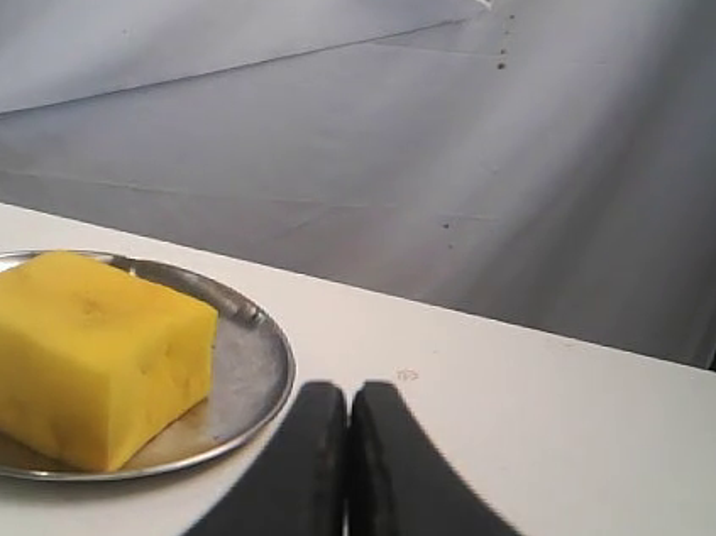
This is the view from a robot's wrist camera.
Seen from the camera, the surface at 295,508 lies at a depth of 8.1 cm.
The additional distance from the camera to the surface at 635,305, beyond the surface at 36,283, is 86.0 cm.
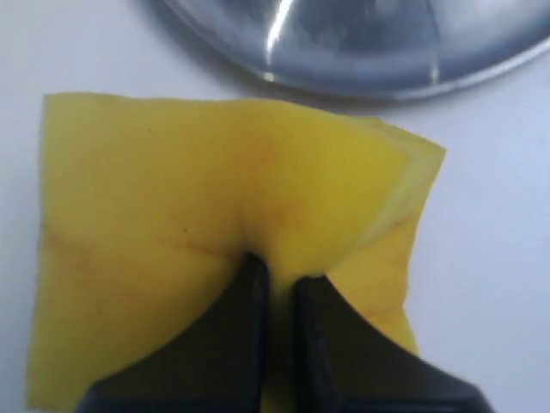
Seen from the camera, the surface at 229,132 lies at a depth of 13.8 cm.
The additional distance from the camera to the surface at 37,206, beyond the surface at 200,181, is 8.2 cm.
